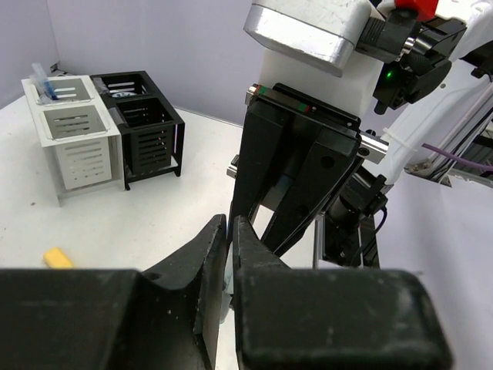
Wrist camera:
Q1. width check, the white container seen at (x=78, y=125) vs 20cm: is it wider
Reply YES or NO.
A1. NO.

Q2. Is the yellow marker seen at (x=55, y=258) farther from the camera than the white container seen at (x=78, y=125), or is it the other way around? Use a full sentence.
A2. Checking the yellow marker seen at (x=55, y=258) against the white container seen at (x=78, y=125), the farther from the camera turns out to be the white container.

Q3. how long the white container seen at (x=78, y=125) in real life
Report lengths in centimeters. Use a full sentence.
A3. Taking its longest dimension, the white container seen at (x=78, y=125) measures about 20.9cm.

